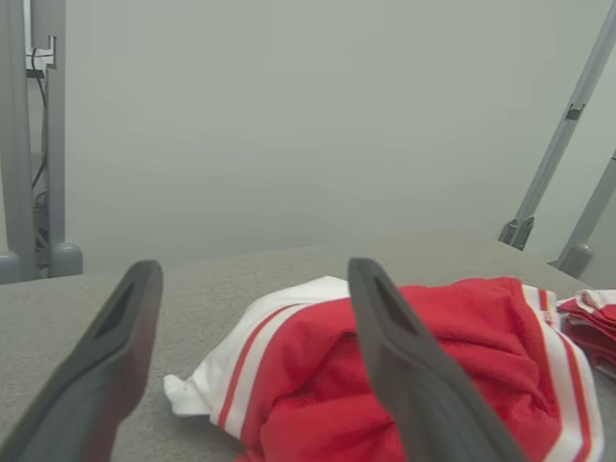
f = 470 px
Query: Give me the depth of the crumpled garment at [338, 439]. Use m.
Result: 0.174 m
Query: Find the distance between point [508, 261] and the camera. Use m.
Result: 0.552 m
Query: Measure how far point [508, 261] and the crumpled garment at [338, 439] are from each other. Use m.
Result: 0.436 m
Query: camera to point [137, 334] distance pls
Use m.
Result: 0.081 m
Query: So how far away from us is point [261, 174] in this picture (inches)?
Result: 28.2 in
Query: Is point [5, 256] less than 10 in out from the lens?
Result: nope
